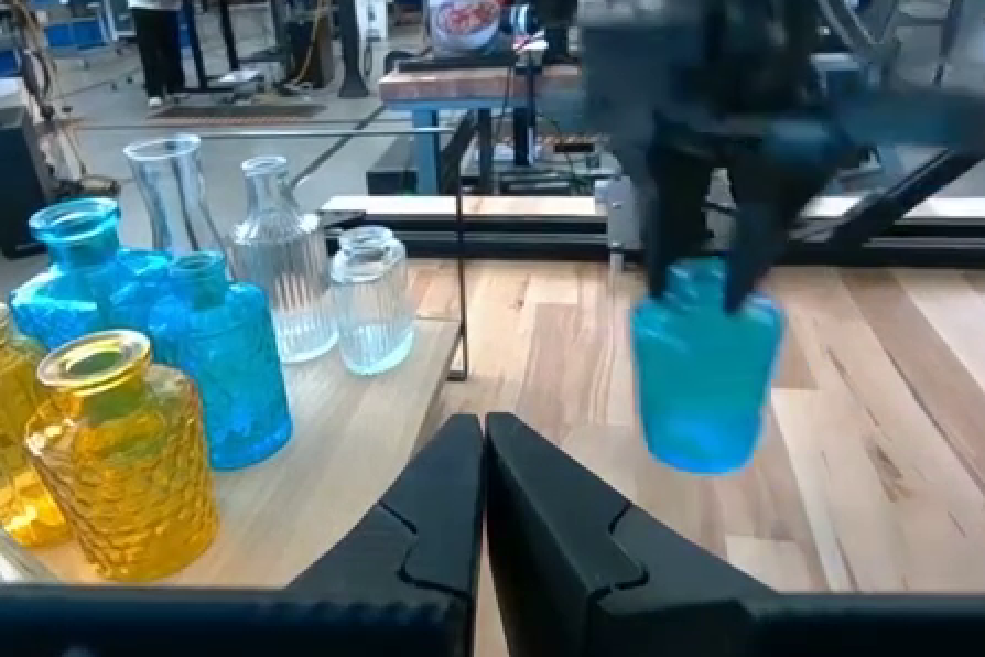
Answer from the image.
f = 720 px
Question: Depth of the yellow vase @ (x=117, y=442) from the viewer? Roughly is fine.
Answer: Roughly 29 cm.

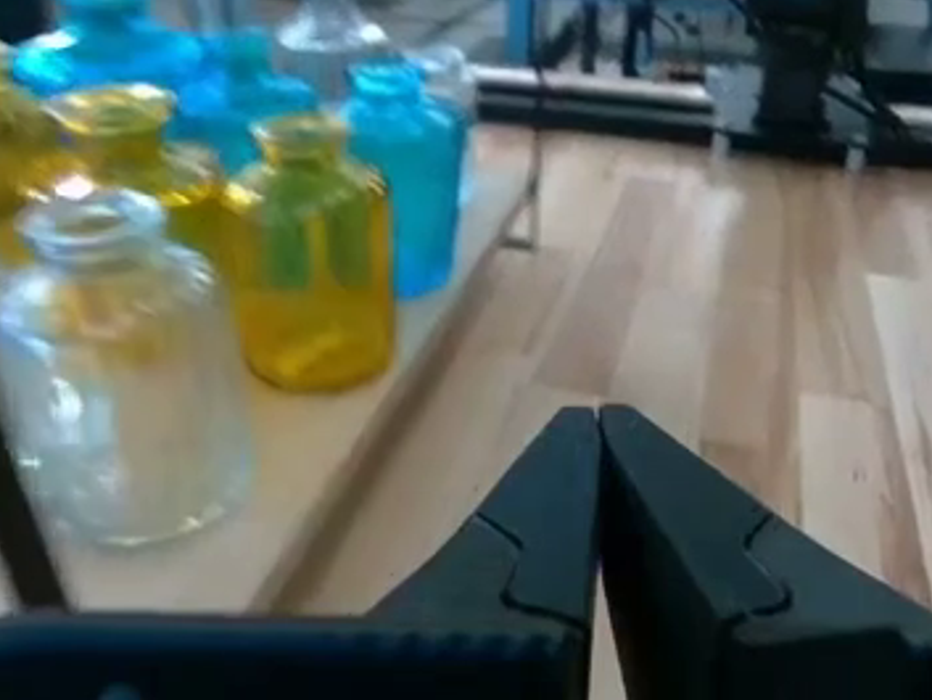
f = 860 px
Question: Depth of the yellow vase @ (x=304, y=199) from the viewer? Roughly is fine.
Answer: Roughly 30 cm.

